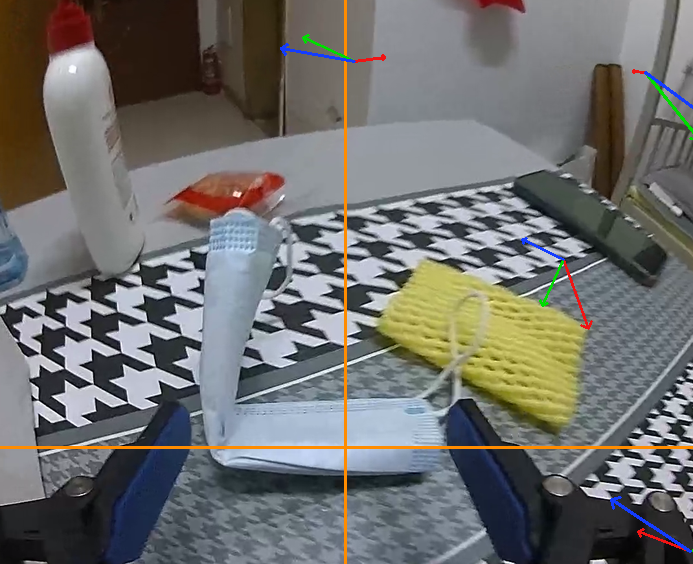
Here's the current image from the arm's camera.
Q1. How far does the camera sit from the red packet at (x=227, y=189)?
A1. Approx. 27.3 cm.

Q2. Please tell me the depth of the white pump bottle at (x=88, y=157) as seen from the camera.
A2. Approx. 17.9 cm.

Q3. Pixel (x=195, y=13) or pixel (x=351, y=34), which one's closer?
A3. Pixel (x=351, y=34).

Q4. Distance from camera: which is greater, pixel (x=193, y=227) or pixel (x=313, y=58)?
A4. Pixel (x=313, y=58).

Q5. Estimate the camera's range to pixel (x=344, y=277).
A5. Approx. 24.5 cm.

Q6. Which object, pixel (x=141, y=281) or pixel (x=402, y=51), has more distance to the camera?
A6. Pixel (x=402, y=51).

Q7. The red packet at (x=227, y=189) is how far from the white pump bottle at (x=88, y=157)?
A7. Approx. 10.9 cm.

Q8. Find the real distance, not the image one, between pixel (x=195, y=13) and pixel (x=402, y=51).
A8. Approx. 268.9 cm.

